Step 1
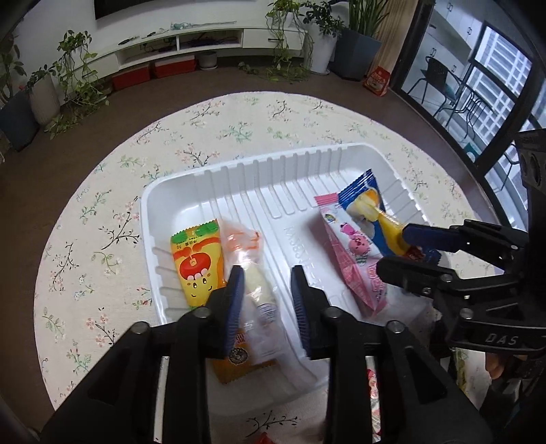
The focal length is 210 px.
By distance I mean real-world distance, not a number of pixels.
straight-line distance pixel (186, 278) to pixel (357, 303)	15 cm
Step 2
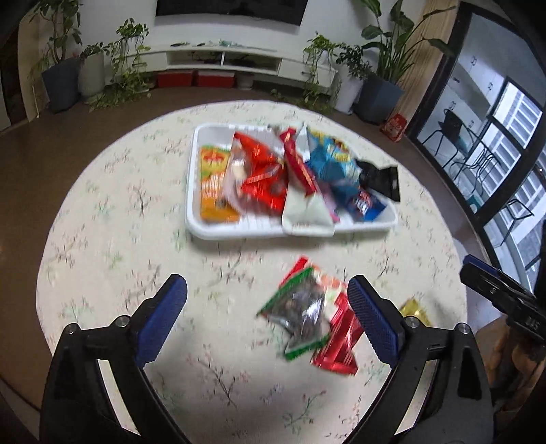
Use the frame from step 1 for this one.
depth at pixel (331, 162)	23 cm
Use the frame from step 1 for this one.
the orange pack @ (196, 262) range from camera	15 cm
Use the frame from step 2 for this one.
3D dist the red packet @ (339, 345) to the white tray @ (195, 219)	18 cm
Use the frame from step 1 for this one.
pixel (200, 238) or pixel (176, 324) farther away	Pixel (200, 238)
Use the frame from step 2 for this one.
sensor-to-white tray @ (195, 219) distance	19 cm
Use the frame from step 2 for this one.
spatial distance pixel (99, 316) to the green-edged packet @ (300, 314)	19 cm
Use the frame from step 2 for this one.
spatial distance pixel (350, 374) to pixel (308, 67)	200 cm
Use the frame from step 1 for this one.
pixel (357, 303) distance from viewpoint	16 cm
